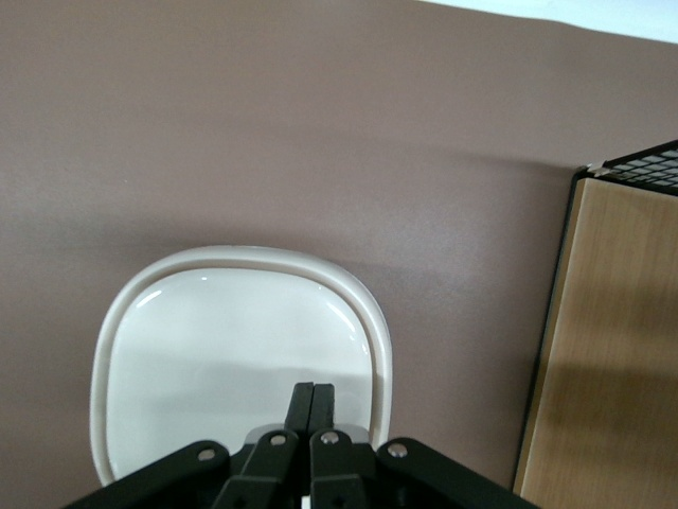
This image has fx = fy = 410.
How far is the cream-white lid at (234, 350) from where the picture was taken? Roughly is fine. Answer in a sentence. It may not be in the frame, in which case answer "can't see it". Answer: The distance from the camera to the cream-white lid at (234, 350) is 171 millimetres.
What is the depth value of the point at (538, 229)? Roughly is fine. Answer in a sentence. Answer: From the lens, the point at (538, 229) is about 316 millimetres away.
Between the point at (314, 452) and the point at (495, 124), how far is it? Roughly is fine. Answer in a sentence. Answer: A straight line from the point at (495, 124) to the point at (314, 452) would be 288 millimetres long.
